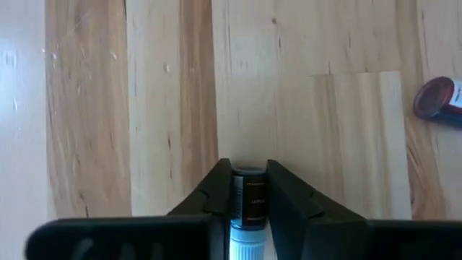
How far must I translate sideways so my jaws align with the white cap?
0.004 m to the left
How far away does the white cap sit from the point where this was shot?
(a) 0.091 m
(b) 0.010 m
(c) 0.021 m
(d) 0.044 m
a
